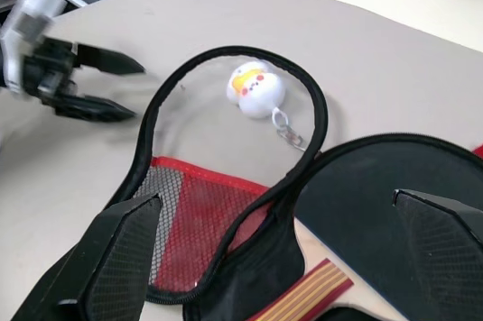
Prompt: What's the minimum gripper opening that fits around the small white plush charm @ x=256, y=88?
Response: around 2.4 in

